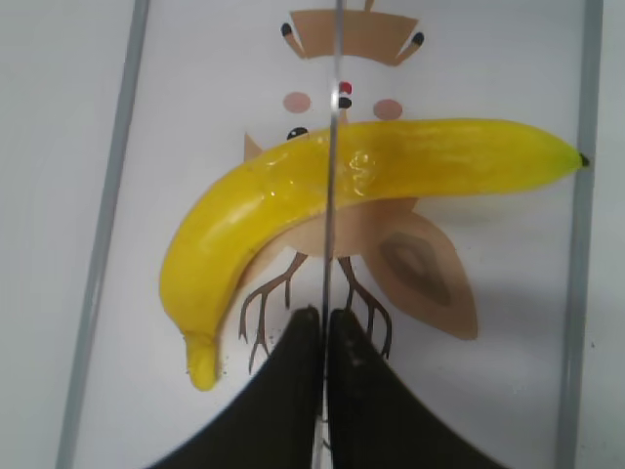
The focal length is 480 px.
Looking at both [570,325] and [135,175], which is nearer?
[570,325]

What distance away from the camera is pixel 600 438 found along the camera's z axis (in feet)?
0.690

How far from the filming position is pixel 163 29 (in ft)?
0.792

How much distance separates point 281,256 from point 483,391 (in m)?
0.107

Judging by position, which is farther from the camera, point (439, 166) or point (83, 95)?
point (83, 95)

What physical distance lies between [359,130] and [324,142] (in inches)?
0.60

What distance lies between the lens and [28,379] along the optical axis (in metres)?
0.233

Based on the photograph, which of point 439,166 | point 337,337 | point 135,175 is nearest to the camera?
point 337,337

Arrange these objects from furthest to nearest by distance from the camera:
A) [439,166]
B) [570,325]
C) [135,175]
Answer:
[135,175] → [570,325] → [439,166]

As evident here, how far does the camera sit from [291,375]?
0.282 feet

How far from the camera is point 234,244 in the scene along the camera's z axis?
19.7 cm

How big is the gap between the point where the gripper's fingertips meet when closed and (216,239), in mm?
91

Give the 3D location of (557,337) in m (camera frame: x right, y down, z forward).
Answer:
(0.106, 0.051, 0.211)

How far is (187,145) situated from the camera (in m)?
0.234

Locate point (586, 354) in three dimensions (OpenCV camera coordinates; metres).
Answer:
(0.120, 0.059, 0.214)

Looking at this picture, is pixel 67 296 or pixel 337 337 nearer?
pixel 337 337

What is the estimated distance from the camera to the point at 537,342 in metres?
0.212

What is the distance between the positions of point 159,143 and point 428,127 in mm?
129

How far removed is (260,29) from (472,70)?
104mm

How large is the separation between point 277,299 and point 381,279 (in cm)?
4.9

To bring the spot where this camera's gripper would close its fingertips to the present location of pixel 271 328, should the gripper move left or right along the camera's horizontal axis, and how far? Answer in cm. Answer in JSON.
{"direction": "left", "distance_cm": 2.2}

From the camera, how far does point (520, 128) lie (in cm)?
19.2

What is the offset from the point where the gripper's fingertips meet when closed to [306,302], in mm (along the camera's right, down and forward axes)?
(-6, 5, 101)

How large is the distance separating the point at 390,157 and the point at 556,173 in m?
0.066

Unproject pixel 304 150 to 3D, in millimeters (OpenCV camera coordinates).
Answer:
(-5, -29, 197)

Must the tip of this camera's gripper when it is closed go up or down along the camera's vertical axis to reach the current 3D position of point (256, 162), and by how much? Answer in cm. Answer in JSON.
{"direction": "up", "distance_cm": 5.6}

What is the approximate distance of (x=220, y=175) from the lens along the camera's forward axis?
0.759 feet
